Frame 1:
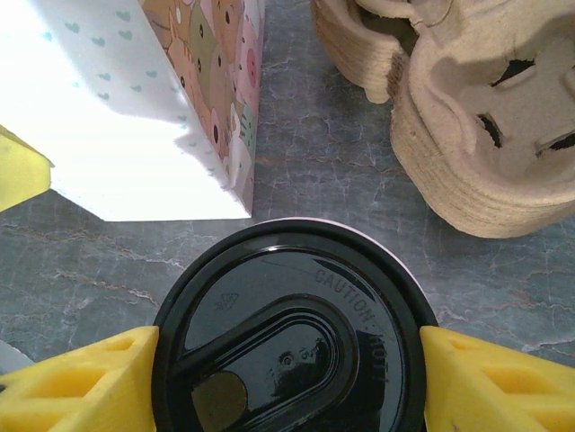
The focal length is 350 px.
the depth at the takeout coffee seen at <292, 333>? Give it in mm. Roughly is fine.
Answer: 92 mm
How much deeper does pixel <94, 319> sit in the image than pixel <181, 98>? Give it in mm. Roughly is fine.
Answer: 106 mm
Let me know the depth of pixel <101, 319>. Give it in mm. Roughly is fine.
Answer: 233 mm
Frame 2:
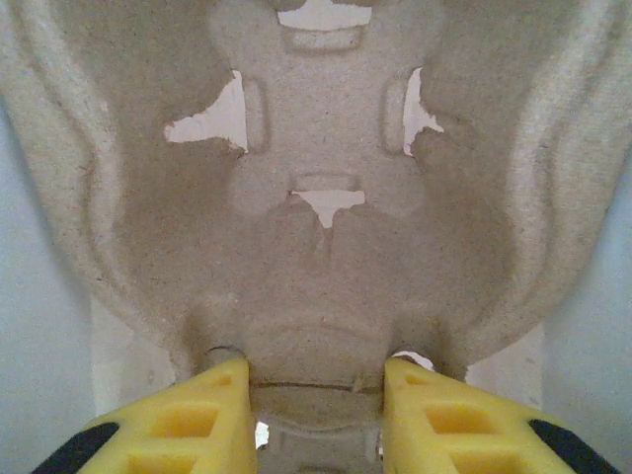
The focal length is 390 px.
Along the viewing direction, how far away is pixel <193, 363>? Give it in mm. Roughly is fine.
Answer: 93 mm
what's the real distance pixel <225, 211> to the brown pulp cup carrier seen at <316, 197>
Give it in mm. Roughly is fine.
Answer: 26 mm
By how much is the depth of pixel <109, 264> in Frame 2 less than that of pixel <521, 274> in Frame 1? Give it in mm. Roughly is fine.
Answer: 131 mm
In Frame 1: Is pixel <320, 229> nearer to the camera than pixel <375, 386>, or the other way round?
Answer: pixel <375, 386>
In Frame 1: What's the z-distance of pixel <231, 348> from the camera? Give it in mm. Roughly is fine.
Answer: 92 mm
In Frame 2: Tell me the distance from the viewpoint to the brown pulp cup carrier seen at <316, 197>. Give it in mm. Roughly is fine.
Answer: 111 mm
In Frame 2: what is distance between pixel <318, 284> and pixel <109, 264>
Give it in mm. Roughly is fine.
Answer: 46 mm
